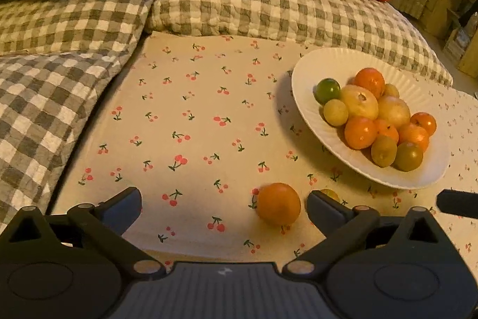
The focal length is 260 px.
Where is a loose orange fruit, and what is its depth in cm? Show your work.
Position in the image: (278, 203)
Opposite edges: (278, 182), (278, 227)
Span in the image = 227 - 182 = 45 px
Real span ~ 3.6 cm
Distance from the camera = focal length * real span / span in the image = 260 * 3.6 / 45 = 20.8 cm
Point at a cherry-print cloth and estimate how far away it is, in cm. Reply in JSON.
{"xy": [197, 116], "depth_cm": 27.0}
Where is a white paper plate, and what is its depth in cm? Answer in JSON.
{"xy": [305, 73], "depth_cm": 27.4}
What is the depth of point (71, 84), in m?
0.221
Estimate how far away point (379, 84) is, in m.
0.262
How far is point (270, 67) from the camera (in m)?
0.330
